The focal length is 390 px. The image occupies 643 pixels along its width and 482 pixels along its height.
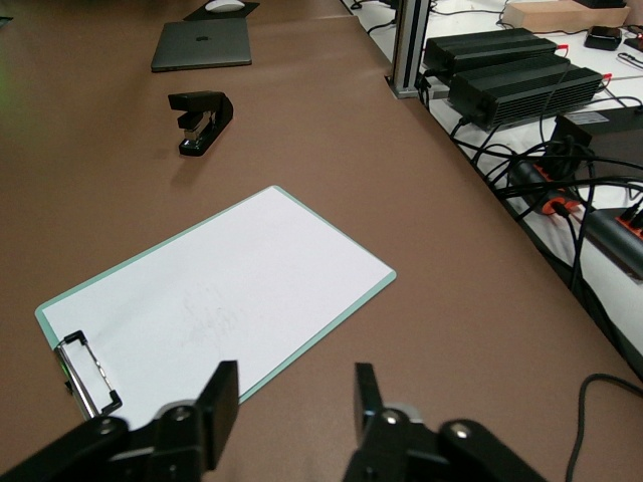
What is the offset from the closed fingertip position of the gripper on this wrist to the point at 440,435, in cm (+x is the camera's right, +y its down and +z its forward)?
(4.3, -0.6, -5.6)

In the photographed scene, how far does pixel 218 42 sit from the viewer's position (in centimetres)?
92.0

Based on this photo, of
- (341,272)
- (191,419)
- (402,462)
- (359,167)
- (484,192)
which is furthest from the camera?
(359,167)

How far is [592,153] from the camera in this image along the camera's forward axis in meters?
0.463

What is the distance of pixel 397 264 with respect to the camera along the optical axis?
0.437 metres

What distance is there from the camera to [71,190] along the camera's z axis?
1.751ft

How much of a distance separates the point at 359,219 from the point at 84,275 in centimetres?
32.1

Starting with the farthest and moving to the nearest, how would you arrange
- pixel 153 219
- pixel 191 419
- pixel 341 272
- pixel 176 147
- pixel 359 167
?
pixel 176 147
pixel 359 167
pixel 153 219
pixel 341 272
pixel 191 419

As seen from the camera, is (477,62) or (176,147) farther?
(477,62)

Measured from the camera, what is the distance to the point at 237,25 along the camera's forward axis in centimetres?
100.9

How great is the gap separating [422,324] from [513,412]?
0.345 ft

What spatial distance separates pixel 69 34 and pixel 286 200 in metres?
0.919

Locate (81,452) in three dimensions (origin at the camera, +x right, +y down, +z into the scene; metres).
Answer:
(-0.062, 0.053, 0.098)

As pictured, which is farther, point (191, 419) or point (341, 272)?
point (341, 272)

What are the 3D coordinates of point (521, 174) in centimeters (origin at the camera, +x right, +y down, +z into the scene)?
(27.3, -9.5, 53.3)

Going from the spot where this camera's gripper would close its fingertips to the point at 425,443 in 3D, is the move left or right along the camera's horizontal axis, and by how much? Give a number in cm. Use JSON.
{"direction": "right", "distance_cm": 4.0}

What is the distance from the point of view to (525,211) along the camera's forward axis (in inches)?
19.65

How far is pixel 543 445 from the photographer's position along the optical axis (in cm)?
30.2

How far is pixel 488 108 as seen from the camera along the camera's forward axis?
0.637 meters

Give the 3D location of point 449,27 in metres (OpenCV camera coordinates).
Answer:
(0.346, -0.594, 1.064)

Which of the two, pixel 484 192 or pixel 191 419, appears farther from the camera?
pixel 484 192

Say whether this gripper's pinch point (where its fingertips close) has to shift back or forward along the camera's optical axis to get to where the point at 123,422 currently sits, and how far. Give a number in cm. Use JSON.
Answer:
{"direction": "back", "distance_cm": 5.1}

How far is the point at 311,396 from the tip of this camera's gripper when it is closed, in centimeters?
18.1

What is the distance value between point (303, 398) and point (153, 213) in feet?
1.032

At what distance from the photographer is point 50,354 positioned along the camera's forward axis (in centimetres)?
35.6

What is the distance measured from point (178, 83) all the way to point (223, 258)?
0.515 metres

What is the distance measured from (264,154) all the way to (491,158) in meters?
0.350
